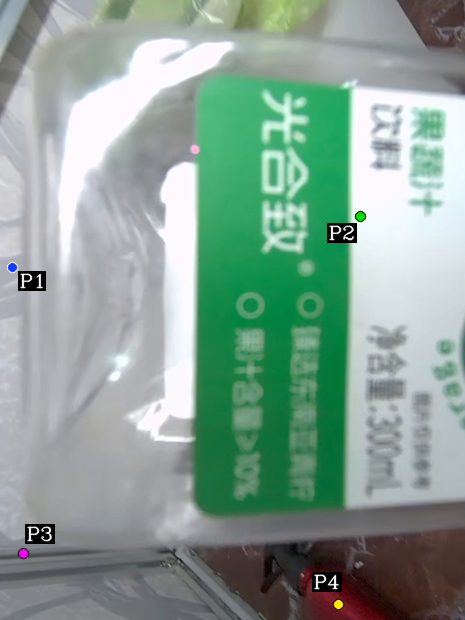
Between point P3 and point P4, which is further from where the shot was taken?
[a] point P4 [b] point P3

[b] point P3

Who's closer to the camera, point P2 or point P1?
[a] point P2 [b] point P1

[a] point P2

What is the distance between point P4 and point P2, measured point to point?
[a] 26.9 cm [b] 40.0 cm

[b] 40.0 cm

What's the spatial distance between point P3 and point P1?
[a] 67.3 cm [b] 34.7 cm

[b] 34.7 cm

